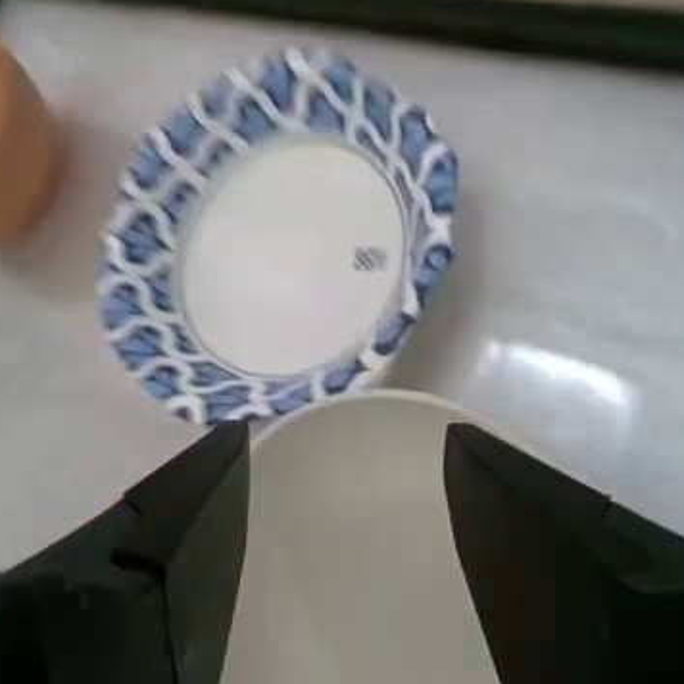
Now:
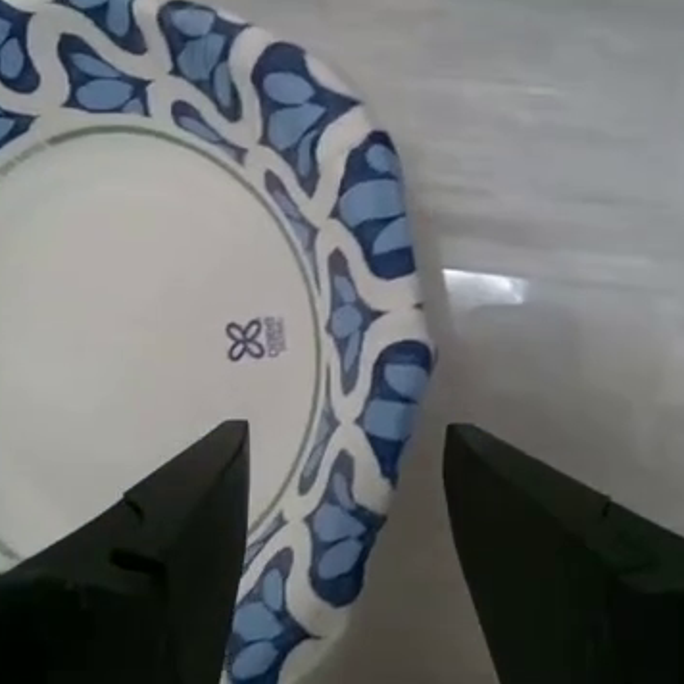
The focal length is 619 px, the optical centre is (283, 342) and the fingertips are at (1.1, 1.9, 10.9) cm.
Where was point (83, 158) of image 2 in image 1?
[304, 154]
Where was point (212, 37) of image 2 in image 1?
[385, 100]
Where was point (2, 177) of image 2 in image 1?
[258, 157]
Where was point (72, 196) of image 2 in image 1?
[292, 174]
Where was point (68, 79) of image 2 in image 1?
[309, 111]
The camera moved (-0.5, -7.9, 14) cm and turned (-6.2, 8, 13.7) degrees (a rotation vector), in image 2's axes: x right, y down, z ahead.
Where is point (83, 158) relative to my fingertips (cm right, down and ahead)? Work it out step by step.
Same point in image 1: (304, 154)
Lens distortion: small
With the camera's turn undone = (304, 154) rotated by (6.2, -8, -13.7) degrees = (161, 87)
Disparity in x = 161 − 83 = 78 px
Pixels from centre = 161 − 283 = -122 px
Depth = (focal length × move right − pixels from centre × move ahead) / disparity = (619 × (-0.5) − (-122) × 14) / 78 = (-309.5 − (-1708)) / 78 = 1398.5 / 78 = 17.9 cm
Right of the camera = (x − centre x) × depth / focal length = (83 − 283) × 17.9 / 619 = -5.8 cm
Down from the camera = (y − centre y) × depth / focal length = (158 − 342) × 17.9 / 619 = -5.3 cm
From the fingertips = (right, down, depth) − fingertips = (-5.8, -5.3, 17.9) − (1.1, 1.9, 10.9) = (-6.9, -7.2, 7.0) cm
Would closing now pinch that exact spot? no
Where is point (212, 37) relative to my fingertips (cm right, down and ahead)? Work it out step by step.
Same point in image 1: (385, 100)
Lens distortion: small, but there's too little parallax to triangulate reliably
Depth ≈ 14.2 cm
Right of the camera = (x − centre x) × depth / focal length = (212 − 283) × 14.2 / 619 = -1.6 cm
Down from the camera = (y − centre y) × depth / focal length = (37 − 342) × 14.2 / 619 = -7.0 cm
From the fingertips = (right, down, depth) − fingertips = (-1.6, -7.0, 14.2) − (1.1, 1.9, 10.9) = (-2.7, -8.9, 3.3) cm
Would closing now pinch that exact spot? no
